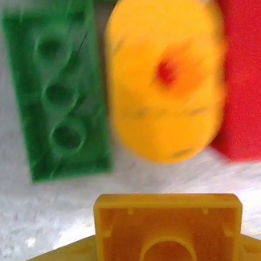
**what is distance of the yellow brick located at 168,250 to the camera**
73 millimetres

**Where along the depth axis is point 241,82, counting from the camera?**
111 millimetres

**I'd like the distance from the camera to point 67,212.**
149 millimetres

**At what distance from the camera does point 2,143 appear?**
144 millimetres

**Camera-to-point 238,50 range?**
110 millimetres

**Camera-to-point 185,119 range?**
112 millimetres

**If you stretched a string from the yellow brick located at 168,250 straight to point 239,82, how long would it be?**
67 millimetres

**How much distance separates the camera from point 136,106?**
111 millimetres

